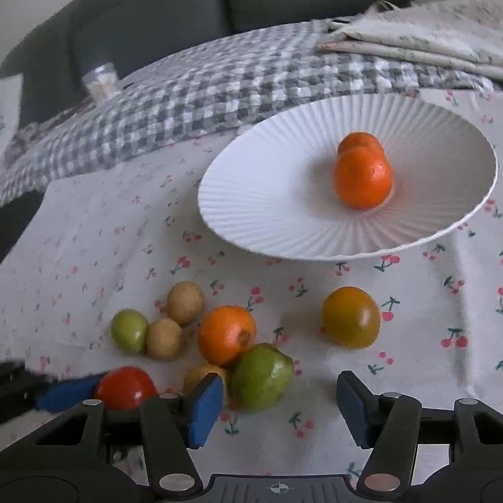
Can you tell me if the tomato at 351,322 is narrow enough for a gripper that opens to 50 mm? Yep
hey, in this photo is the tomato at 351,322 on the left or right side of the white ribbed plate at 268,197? Right
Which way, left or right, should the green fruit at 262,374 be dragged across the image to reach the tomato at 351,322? Right
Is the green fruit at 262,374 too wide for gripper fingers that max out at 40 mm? Nope
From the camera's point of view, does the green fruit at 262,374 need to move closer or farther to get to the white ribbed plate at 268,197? Farther
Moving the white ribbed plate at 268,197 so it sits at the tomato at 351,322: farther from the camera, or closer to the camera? Closer
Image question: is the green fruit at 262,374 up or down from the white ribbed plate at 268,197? Down
